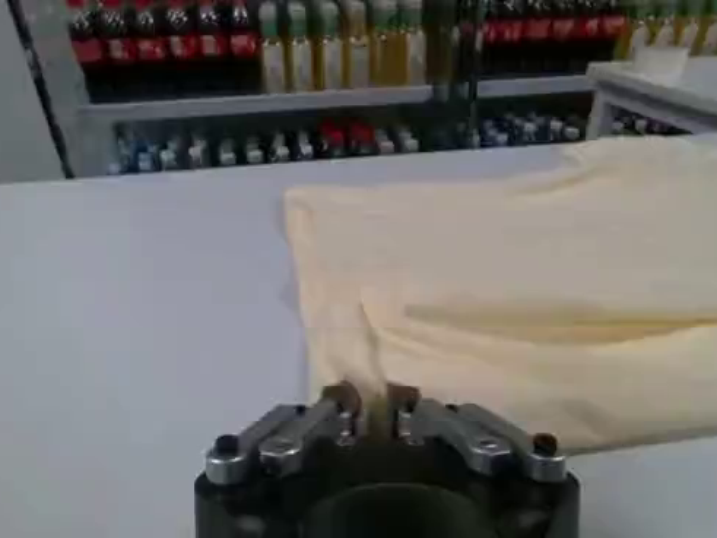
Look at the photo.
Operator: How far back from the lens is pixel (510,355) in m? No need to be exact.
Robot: 0.27
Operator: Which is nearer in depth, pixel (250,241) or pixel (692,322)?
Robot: pixel (692,322)
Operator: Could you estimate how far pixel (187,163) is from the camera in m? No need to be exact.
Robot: 1.25
